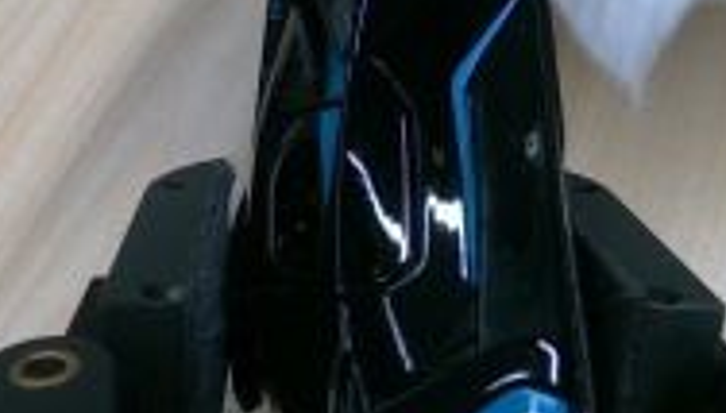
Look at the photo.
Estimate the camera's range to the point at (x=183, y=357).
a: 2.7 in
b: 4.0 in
a
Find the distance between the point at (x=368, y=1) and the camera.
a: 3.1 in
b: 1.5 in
a
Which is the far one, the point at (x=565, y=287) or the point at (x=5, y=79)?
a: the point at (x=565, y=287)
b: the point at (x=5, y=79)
b
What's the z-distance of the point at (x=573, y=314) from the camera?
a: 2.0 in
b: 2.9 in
b
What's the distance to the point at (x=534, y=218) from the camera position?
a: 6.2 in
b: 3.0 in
b
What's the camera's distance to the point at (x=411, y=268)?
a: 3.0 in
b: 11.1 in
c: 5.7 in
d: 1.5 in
a
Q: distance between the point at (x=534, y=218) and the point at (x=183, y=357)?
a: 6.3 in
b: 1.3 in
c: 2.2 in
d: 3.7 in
b
